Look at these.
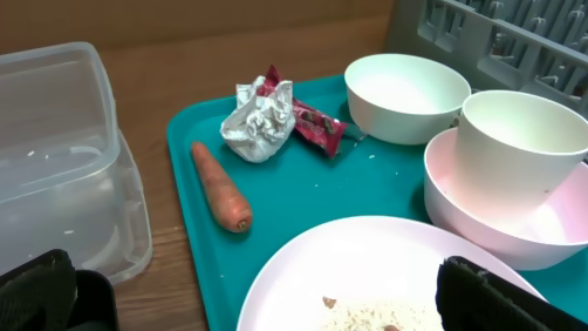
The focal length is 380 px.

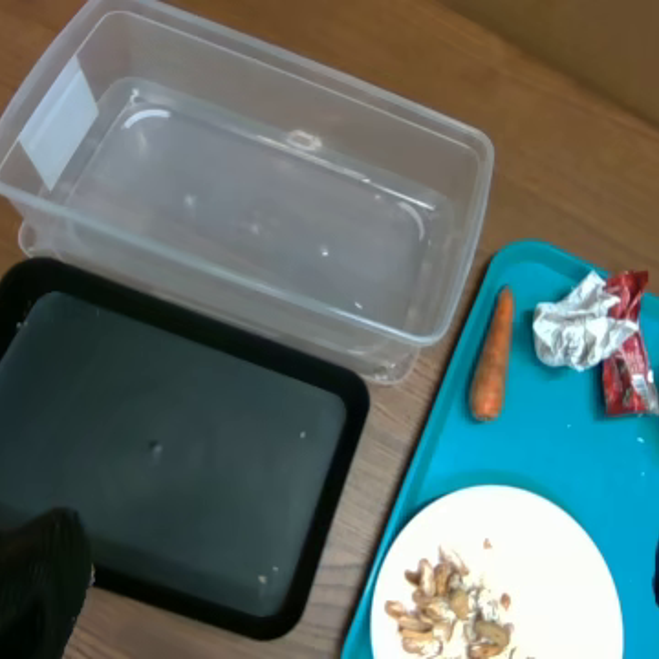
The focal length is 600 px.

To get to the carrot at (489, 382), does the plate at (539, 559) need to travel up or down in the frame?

up

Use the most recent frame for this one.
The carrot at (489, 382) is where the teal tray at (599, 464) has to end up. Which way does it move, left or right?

left

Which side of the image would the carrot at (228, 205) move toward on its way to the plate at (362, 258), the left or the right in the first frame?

right

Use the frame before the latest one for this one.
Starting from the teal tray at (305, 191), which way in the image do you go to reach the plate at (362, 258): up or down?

down

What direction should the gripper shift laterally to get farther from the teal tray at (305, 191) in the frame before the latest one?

left

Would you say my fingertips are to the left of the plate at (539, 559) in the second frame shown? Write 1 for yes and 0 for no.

1

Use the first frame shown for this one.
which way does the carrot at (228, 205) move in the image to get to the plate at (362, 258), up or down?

down

